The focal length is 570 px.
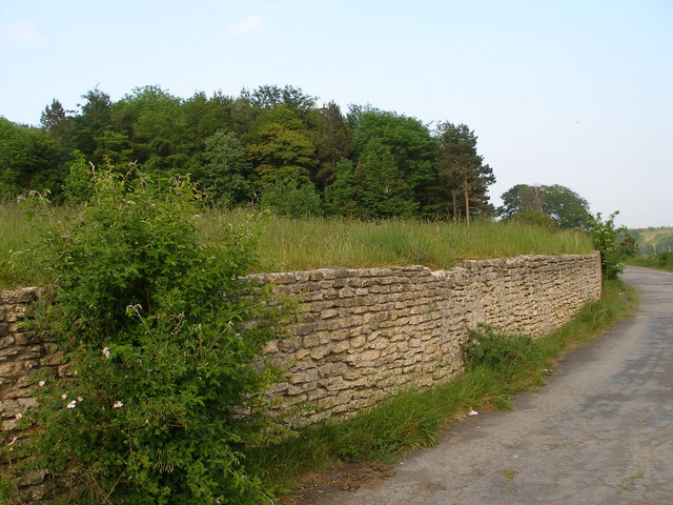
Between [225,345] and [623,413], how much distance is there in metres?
5.59

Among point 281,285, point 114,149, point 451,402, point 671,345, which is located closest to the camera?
point 281,285

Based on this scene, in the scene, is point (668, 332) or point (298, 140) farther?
point (298, 140)

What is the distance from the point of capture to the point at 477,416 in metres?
7.27

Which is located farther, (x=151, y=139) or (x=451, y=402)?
(x=151, y=139)

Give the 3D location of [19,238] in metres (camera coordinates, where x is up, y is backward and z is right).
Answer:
(0.12, -4.91, -2.75)

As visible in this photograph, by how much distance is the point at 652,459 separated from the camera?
545cm

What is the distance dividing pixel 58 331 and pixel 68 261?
48cm

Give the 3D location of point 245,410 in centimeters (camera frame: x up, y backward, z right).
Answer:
(-138, -495, -79)

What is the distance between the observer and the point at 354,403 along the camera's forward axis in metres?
6.26

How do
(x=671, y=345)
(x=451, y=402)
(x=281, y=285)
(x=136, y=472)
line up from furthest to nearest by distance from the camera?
(x=671, y=345) > (x=451, y=402) > (x=281, y=285) > (x=136, y=472)

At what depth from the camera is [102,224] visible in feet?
12.7

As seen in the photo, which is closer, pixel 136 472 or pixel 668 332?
pixel 136 472

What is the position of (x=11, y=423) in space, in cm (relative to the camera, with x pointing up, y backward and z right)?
(-110, -366, -210)

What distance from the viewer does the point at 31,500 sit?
3.70 m

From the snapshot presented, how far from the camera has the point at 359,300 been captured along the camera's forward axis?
6453mm

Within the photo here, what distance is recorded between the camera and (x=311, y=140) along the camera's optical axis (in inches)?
2062

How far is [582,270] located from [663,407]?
31.7 ft

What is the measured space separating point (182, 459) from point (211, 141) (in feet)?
125

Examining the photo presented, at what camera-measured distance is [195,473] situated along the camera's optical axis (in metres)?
3.62

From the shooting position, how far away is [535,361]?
9047 millimetres

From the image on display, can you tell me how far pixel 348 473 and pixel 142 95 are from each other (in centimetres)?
6538

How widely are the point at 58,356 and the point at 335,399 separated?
9.71ft
